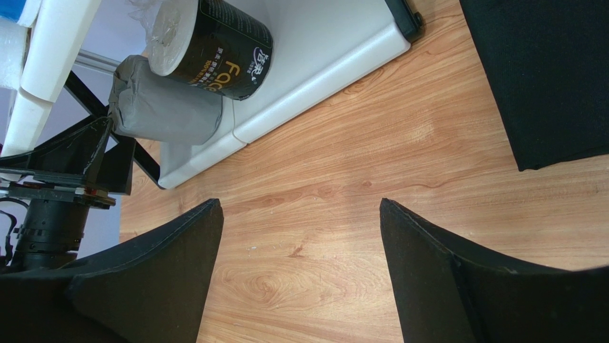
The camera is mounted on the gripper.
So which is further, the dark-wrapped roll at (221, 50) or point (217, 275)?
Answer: Point (217, 275), by depth.
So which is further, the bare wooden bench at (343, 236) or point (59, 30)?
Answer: The bare wooden bench at (343, 236), by depth.
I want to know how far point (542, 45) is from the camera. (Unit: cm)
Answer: About 19.1 centimetres from the camera.
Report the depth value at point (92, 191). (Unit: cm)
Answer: Roughly 34.1 centimetres.
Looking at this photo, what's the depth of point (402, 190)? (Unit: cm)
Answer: I'd estimate 25.8 centimetres.
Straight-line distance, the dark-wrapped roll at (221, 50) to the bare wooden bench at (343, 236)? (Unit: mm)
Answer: About 224 millimetres, straight-line.
